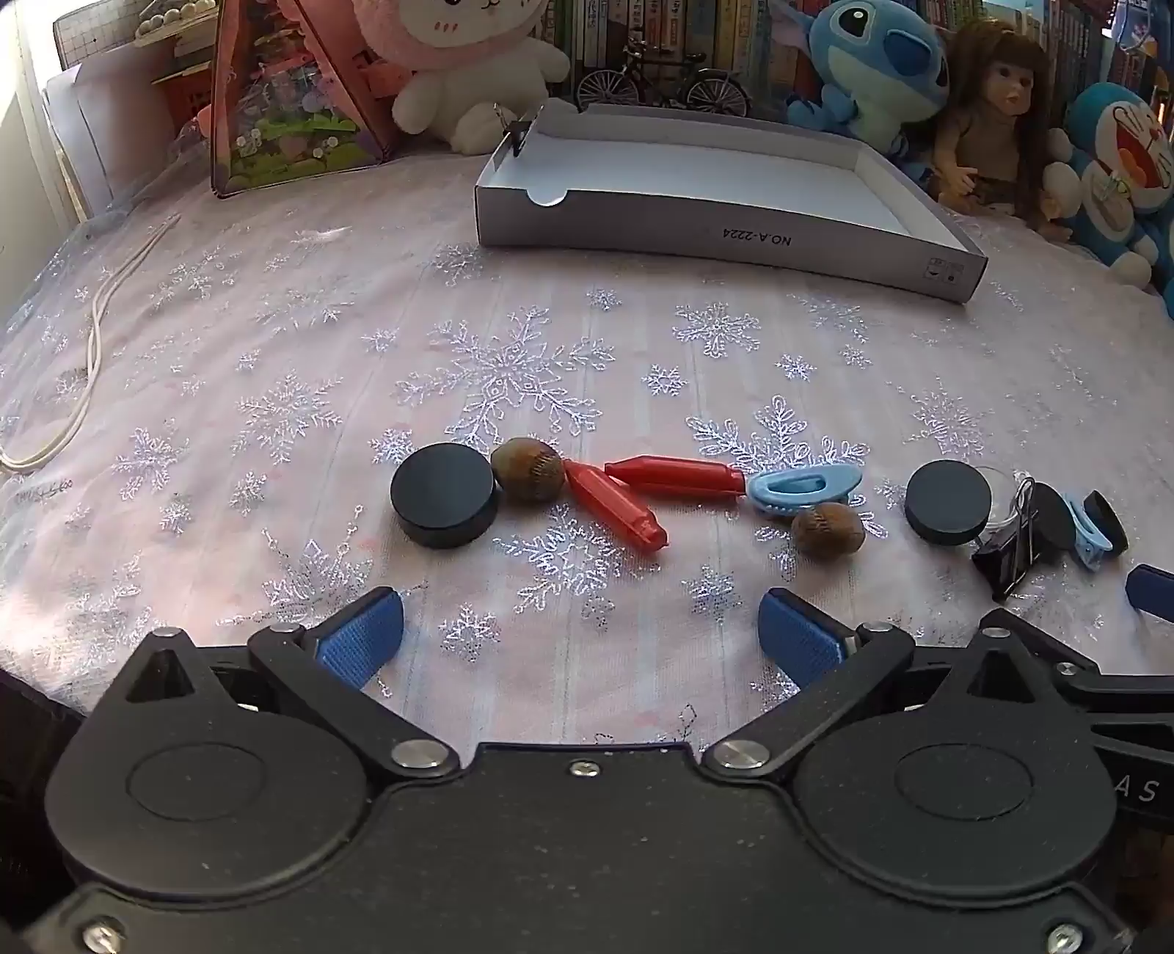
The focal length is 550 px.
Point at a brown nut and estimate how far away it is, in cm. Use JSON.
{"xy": [529, 470], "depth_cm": 16.8}
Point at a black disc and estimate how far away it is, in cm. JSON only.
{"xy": [444, 505], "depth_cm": 16.1}
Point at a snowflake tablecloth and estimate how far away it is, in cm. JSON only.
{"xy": [219, 410], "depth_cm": 19.8}
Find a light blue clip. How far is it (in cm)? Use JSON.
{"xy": [803, 489], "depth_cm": 16.9}
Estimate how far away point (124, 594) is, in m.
0.143
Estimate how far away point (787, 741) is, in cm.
6.1
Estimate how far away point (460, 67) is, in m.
0.353
